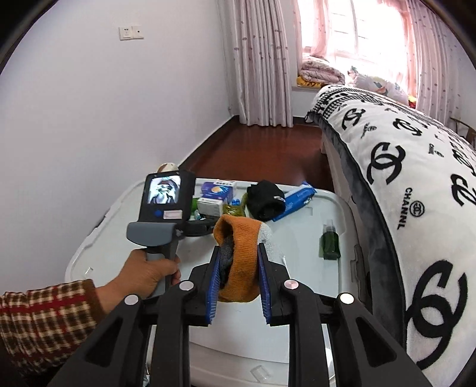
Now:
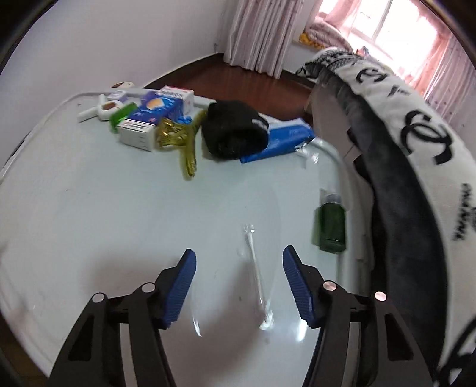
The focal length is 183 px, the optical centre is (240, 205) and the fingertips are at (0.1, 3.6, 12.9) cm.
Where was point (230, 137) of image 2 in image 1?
[264, 209]
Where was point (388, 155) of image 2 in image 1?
[362, 188]
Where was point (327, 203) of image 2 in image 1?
[326, 232]
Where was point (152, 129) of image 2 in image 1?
[221, 202]
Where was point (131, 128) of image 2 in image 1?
[207, 202]
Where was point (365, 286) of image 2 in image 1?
[359, 276]
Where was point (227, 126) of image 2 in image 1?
[261, 203]
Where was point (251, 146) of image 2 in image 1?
[276, 212]
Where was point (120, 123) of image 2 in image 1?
[198, 200]
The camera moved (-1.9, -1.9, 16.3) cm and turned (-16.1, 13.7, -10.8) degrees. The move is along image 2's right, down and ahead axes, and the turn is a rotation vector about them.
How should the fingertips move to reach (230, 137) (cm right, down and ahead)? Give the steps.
Match in image 1: (264, 209)
Lens distortion: too large to triangulate
Depth by eye ~ 18.6 cm
Right of the camera ~ -1.0 cm
Down from the camera ~ -7.3 cm
Offset = (right, down, depth) - fingertips = (-1.0, -7.3, 18.6) - (0.1, 3.6, 12.9) = (-1.1, -10.9, 5.7) cm
If I closed now, would that point be between the fingertips? no
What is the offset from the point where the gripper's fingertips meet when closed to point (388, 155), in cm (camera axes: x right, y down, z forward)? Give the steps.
Match in image 1: (362, 188)
Lens distortion: too large to triangulate
Depth by eye ~ 17.2 cm
Right of the camera ~ 19.3 cm
Down from the camera ~ -6.5 cm
Offset = (right, down, depth) - fingertips = (19.3, -6.5, 17.2) - (0.1, 3.6, 12.9) = (19.2, -10.1, 4.3) cm
If I closed now, would that point be between the fingertips? no
